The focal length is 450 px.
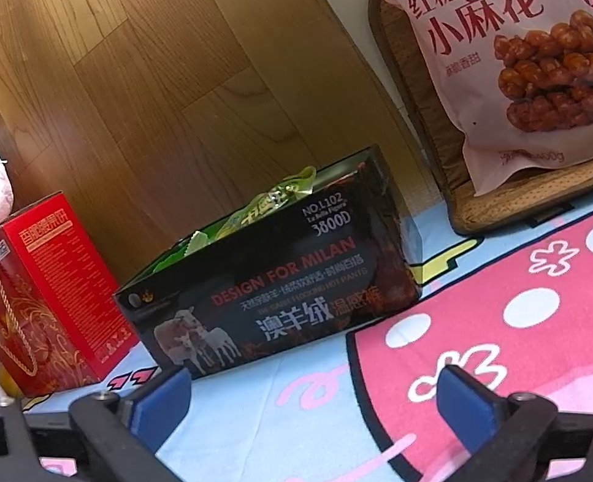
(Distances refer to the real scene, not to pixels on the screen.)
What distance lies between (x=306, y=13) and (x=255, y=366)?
30.2 centimetres

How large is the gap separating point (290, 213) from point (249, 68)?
215 mm

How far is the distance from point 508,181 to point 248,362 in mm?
240

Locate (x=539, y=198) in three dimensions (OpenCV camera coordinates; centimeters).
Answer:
(15.9, -3.0, 26.8)

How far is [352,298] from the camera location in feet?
0.88

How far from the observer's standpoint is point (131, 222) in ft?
1.68

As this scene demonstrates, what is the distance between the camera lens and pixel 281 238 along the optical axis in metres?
0.27

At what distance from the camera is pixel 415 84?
0.40 m

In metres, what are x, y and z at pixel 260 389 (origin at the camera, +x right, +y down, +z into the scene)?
(-0.022, 0.088, 0.263)

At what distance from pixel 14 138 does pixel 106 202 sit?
0.17 m

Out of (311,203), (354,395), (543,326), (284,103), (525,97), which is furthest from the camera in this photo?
(284,103)

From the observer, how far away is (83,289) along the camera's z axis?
0.46 m

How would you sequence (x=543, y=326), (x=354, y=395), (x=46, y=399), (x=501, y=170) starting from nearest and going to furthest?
(x=543, y=326) < (x=354, y=395) < (x=501, y=170) < (x=46, y=399)

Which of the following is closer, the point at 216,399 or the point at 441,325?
the point at 441,325

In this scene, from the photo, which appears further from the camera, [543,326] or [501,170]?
[501,170]

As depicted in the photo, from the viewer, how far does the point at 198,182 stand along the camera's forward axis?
476mm

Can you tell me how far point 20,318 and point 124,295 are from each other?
23.7 cm

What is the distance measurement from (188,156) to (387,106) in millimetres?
208

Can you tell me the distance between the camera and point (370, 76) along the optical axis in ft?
1.33

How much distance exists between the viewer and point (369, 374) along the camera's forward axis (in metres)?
0.22

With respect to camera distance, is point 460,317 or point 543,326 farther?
point 460,317

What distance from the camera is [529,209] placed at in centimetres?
27.0

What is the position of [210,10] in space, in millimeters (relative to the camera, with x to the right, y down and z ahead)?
(-83, -221, 392)
